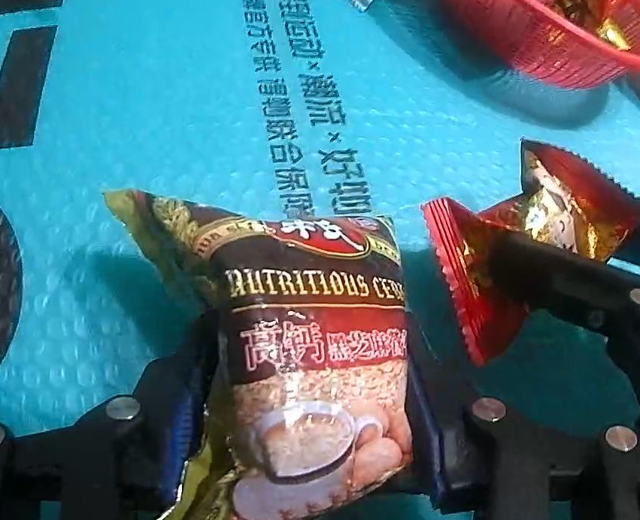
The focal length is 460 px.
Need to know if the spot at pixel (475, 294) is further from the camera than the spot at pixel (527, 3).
no
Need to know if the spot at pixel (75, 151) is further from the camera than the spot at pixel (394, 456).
yes
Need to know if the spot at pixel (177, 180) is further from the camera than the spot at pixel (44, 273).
yes
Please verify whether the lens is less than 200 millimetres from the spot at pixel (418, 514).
yes
